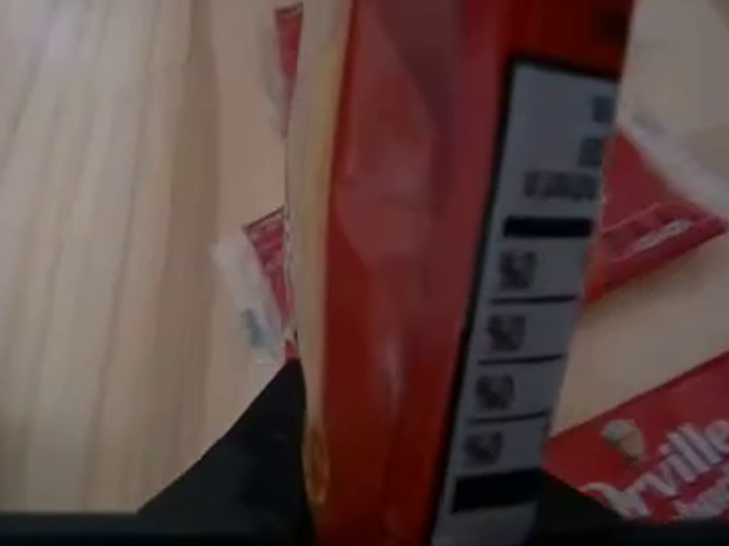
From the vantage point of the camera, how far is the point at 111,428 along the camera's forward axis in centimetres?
25.9

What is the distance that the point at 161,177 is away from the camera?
339mm

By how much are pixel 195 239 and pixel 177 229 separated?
1.3 cm

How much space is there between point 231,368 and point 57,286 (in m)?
0.11

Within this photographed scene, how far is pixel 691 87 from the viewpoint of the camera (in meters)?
0.30

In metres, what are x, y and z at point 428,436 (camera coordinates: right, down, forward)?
(0.005, 0.013, 0.053)

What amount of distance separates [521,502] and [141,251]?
0.939 feet

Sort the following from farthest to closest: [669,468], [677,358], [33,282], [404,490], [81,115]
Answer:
[81,115] → [33,282] → [677,358] → [669,468] → [404,490]

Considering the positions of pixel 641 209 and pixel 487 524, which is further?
pixel 641 209

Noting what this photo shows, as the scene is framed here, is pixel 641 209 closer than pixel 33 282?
Yes

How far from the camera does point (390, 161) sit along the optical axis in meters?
0.06

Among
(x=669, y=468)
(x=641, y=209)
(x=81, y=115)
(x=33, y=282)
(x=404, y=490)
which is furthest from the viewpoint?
(x=81, y=115)

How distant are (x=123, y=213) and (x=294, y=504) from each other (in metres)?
0.30

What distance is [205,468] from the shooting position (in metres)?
0.07

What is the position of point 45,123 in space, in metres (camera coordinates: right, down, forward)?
(-0.201, -0.094, 0.388)

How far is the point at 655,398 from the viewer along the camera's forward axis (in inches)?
8.82

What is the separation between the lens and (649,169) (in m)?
0.28

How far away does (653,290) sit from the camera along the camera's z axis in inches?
10.01

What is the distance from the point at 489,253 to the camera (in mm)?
50

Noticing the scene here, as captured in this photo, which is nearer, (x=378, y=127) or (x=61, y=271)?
(x=378, y=127)

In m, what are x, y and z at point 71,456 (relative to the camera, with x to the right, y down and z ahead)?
(-0.121, 0.076, 0.255)

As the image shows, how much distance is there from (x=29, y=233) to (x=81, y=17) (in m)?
0.20

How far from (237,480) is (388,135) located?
0.04m
